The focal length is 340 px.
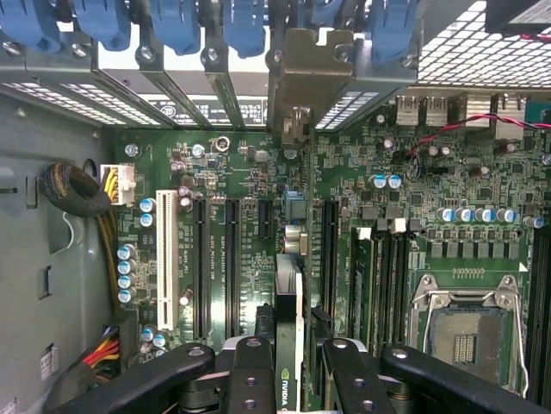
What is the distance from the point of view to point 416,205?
0.724ft

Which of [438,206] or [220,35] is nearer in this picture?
[220,35]

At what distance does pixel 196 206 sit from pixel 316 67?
13.2 centimetres

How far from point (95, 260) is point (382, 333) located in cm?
18.8

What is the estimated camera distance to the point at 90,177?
0.20 metres

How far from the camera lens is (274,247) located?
0.22 meters

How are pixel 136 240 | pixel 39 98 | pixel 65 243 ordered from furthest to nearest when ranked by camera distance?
pixel 136 240
pixel 65 243
pixel 39 98

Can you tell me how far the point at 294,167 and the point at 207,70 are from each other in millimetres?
115

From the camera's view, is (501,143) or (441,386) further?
(501,143)

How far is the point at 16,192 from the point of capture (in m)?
0.14

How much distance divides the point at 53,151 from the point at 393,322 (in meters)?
0.22

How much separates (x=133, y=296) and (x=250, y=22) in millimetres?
182

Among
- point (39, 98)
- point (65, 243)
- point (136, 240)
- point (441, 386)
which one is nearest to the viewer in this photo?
point (441, 386)

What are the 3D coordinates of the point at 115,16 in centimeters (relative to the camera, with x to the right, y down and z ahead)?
(-4.3, -5.3, 9.1)

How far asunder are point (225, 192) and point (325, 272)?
0.08 m

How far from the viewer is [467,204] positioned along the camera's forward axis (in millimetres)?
222

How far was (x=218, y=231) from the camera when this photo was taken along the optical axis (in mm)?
217

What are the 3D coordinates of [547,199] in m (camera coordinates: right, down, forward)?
(0.182, -0.008, 0.223)

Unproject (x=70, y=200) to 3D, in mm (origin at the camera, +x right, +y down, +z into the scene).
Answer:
(-92, -5, 152)

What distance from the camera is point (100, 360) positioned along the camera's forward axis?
184 millimetres

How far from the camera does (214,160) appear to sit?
0.704ft

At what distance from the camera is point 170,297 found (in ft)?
0.68

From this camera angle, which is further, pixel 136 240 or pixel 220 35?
pixel 136 240
